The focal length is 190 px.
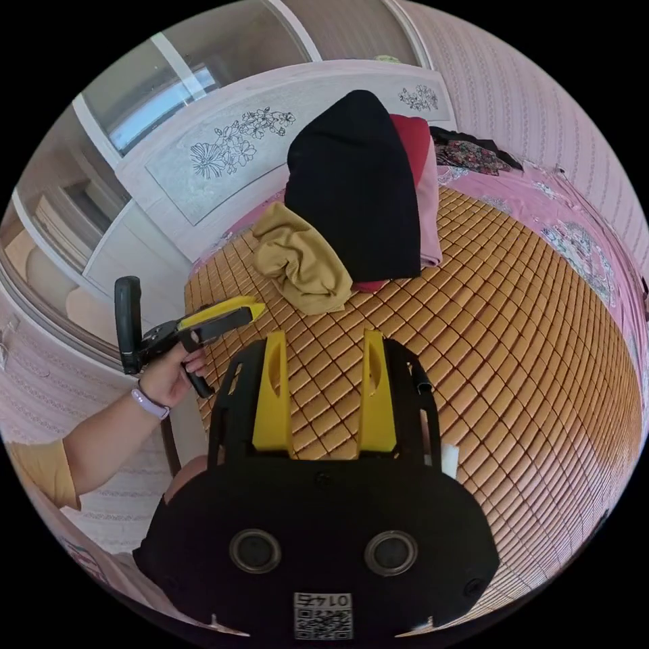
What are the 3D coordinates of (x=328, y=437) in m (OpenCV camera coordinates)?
(0.003, 0.111, 0.183)

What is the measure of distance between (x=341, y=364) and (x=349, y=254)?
5.30 inches

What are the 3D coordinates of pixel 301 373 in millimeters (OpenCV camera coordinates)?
(-29, 51, 227)

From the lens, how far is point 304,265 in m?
0.219

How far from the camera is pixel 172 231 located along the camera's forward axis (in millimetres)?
460

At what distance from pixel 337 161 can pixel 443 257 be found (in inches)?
7.75

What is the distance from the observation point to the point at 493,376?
0.152m

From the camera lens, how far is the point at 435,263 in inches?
8.86

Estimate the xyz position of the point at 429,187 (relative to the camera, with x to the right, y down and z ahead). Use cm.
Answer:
(15.9, -22.0, 21.4)

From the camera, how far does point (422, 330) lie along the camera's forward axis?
0.670 ft

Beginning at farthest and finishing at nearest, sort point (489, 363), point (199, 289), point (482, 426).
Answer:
point (199, 289) > point (489, 363) > point (482, 426)

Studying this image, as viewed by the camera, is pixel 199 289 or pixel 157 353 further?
pixel 199 289

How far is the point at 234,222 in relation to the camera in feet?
1.857

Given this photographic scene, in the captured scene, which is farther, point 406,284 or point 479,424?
point 406,284

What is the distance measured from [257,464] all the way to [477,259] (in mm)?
334

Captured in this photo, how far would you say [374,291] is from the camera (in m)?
0.244

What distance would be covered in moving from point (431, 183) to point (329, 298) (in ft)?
0.810

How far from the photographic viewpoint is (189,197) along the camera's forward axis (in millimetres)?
426

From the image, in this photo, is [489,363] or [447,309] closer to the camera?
[489,363]

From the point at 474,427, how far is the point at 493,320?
0.423 ft

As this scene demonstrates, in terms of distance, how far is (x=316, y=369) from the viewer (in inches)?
8.76

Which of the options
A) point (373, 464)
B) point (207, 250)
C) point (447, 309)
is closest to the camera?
point (373, 464)

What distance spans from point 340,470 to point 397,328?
0.632 feet
